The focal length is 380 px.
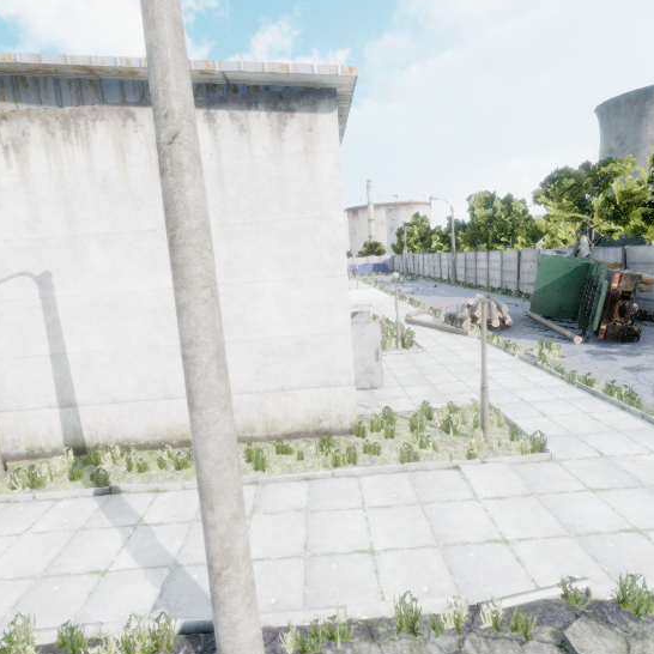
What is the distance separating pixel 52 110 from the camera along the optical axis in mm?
8036

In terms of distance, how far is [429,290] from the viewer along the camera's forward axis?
41.4 m

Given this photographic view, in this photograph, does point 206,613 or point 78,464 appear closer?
point 206,613

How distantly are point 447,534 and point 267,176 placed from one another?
7.68 metres

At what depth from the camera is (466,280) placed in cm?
4472

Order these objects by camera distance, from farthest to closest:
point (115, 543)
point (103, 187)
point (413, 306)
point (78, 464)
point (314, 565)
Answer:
point (413, 306)
point (78, 464)
point (103, 187)
point (115, 543)
point (314, 565)

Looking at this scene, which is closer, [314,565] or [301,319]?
[314,565]

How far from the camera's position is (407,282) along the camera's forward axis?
54.0 m

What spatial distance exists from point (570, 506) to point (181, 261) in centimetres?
719

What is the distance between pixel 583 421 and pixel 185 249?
1017 cm

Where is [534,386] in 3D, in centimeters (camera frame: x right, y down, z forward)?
(637, 180, 1197)

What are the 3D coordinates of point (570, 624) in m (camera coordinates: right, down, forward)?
(2.81, 3.43, 4.59)

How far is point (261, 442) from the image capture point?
9.52m

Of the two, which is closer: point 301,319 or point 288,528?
point 288,528

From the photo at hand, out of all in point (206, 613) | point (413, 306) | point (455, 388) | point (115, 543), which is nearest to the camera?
point (206, 613)

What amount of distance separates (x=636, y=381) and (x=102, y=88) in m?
16.1

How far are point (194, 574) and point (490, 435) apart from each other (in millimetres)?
6790

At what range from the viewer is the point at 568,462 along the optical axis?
7802 mm

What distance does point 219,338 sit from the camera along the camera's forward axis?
350 cm

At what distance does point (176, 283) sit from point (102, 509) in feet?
20.5

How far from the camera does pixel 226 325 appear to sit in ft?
29.5

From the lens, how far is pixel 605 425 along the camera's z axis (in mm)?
9205

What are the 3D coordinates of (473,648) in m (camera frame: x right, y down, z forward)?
(1.62, 3.55, 4.39)
